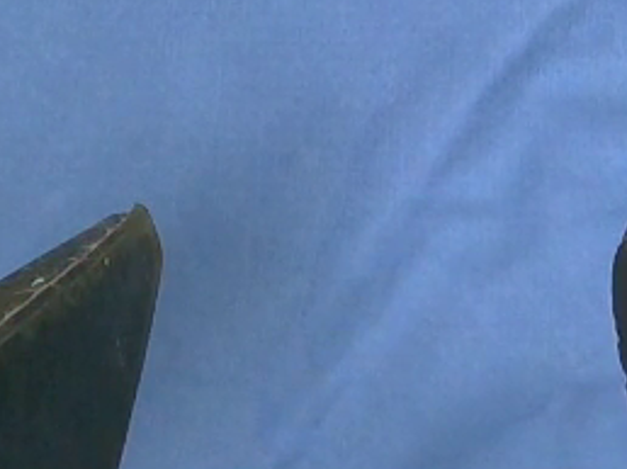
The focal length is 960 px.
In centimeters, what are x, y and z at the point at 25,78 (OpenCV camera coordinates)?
(-7.3, -4.0, 24.5)

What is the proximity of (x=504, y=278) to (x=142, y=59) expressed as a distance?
0.112 m

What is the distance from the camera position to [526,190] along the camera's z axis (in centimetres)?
25.5

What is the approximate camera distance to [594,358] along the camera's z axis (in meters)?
0.265

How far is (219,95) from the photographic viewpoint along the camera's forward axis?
0.247 m

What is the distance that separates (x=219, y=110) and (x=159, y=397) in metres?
0.078

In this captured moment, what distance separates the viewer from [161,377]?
0.262 meters

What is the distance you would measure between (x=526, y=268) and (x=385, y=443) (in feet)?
0.201

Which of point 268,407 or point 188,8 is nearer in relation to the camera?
point 188,8

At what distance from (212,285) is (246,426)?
4.0 cm

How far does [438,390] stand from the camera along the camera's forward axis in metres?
0.265

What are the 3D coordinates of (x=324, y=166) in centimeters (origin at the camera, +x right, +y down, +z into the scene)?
(0.3, -1.8, 25.2)

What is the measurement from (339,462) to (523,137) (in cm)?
10.2

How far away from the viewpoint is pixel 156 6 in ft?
0.794

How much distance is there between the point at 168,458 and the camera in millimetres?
266

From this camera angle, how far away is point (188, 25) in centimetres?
24.3

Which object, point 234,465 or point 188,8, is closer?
point 188,8

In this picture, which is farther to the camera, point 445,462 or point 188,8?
point 445,462

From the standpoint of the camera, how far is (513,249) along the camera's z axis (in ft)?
0.845

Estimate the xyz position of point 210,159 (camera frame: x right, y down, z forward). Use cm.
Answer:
(-2.7, -2.0, 25.1)

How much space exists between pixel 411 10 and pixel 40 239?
113mm
